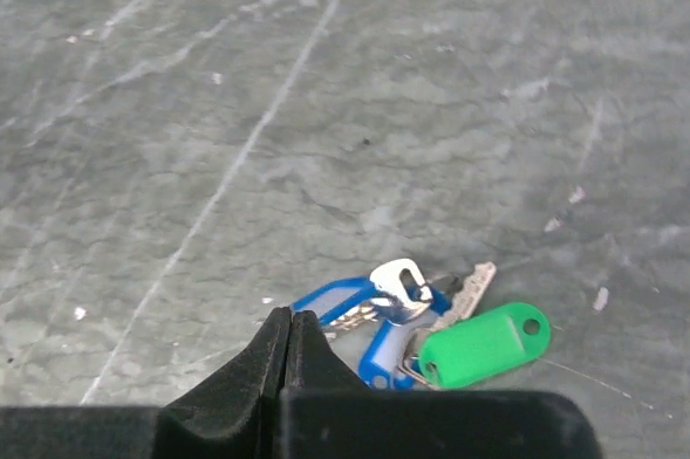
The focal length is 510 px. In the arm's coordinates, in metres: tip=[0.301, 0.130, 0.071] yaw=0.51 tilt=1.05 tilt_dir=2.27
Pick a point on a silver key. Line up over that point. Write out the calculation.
Silver key: at (465, 300)
Going straight down, the gripper lands at: (343, 323)
Gap right in the image ≈ 0.046 m
Gap up in the image ≈ 0.009 m
Image right, in the arm's axes = (cos(yaw), sin(yaw)) = (cos(0.51), sin(0.51)) = (0.873, 0.488)
Image up, in the arm's axes = (-sin(yaw), cos(yaw)) = (-0.488, 0.873)
Move = gap right × image right + gap up × image up = 0.046 × (0.873, 0.488) + 0.009 × (-0.488, 0.873) = (0.036, 0.030) m
New position = tip + move = (0.301, 0.130) + (0.036, 0.030) = (0.337, 0.160) m
Distance to move = √(0.036² + 0.030²) = 0.047 m
Lined up already (within 0.02 m)? 0.047 ≥ 0.02, so no
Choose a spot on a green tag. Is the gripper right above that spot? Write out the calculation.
Green tag: at (490, 343)
Going straight down, the gripper lands at: (343, 323)
Gap right in the image ≈ 0.054 m
Gap up in the image ≈ -0.007 m
Image right, in the arm's axes = (cos(yaw), sin(yaw)) = (cos(0.51), sin(0.51)) = (0.873, 0.488)
Image up, in the arm's axes = (-sin(yaw), cos(yaw)) = (-0.488, 0.873)
Move = gap right × image right + gap up × image up = 0.054 × (0.873, 0.488) + (-0.007) × (-0.488, 0.873) = (0.051, 0.020) m
New position = tip + move = (0.301, 0.130) + (0.051, 0.020) = (0.352, 0.150) m
Distance to move = √(0.051² + 0.020²) = 0.055 m
Lined up (within 0.02 m)? 0.055 ≥ 0.02, so no
